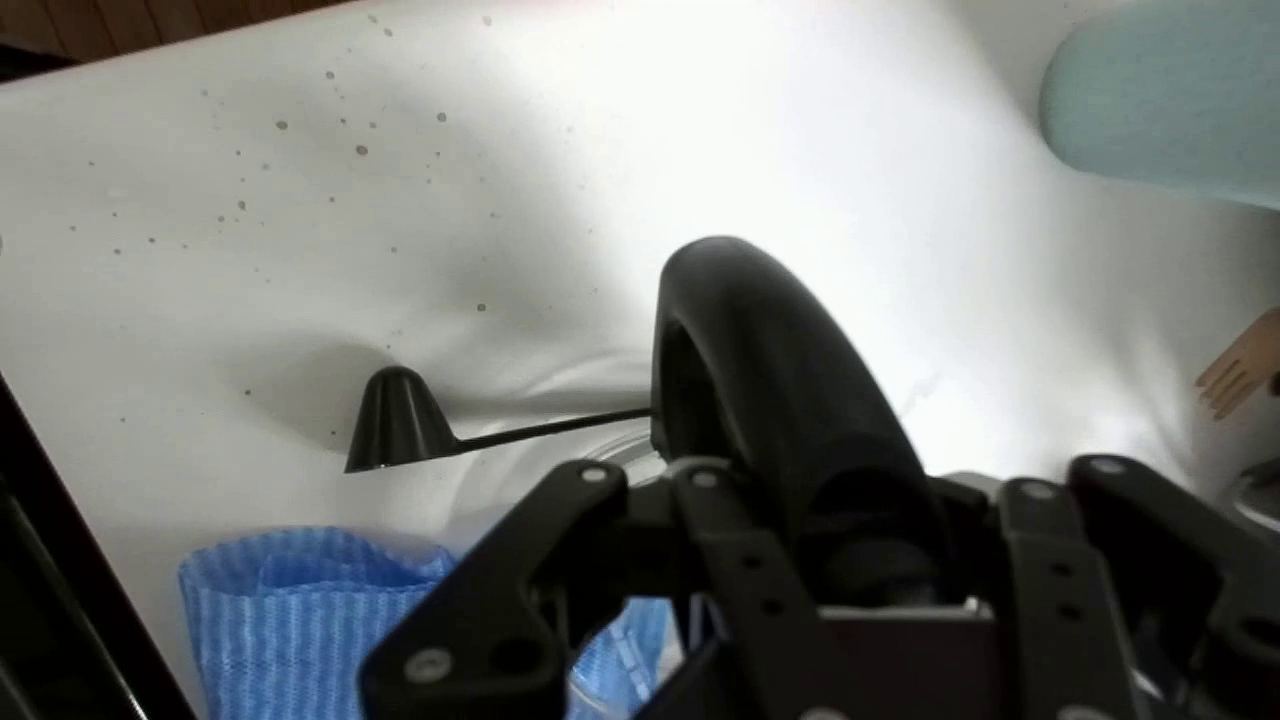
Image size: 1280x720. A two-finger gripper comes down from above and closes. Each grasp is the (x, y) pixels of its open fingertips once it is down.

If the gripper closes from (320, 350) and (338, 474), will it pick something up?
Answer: No

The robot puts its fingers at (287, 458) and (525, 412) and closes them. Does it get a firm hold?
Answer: Yes

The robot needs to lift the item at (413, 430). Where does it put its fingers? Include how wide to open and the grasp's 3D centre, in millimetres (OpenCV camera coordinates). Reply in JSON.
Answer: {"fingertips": [[273, 425], [540, 418]], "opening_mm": 82, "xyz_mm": [-75, 18, 235]}

